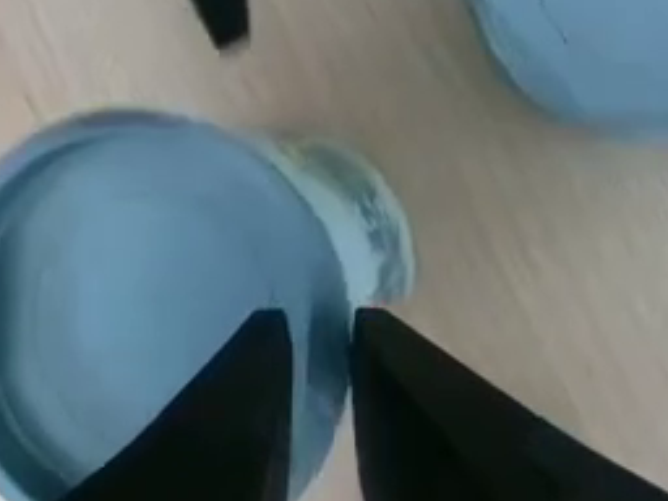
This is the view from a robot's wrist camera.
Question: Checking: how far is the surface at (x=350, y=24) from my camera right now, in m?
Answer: 0.19 meters

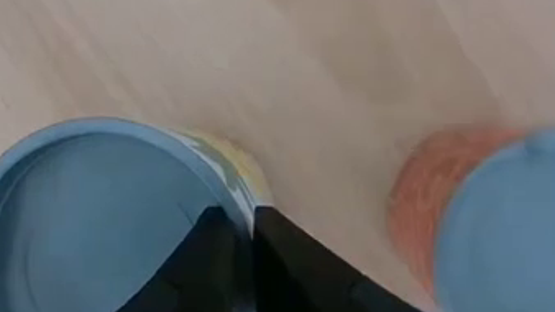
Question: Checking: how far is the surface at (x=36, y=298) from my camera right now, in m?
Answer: 0.12 meters

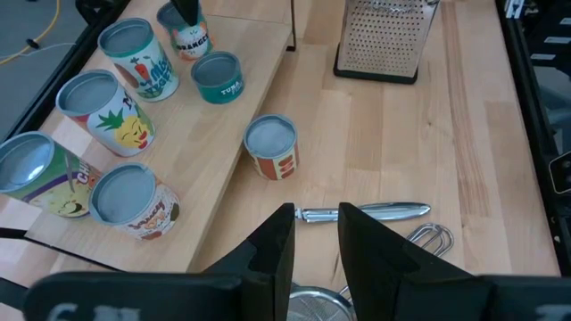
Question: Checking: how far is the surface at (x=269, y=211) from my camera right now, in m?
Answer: 0.36 meters

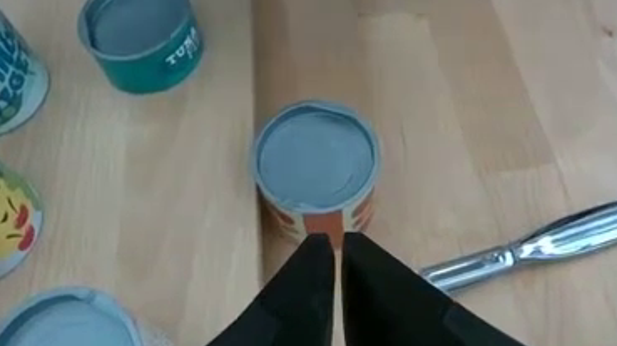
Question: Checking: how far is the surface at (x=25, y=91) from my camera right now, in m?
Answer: 0.29 meters

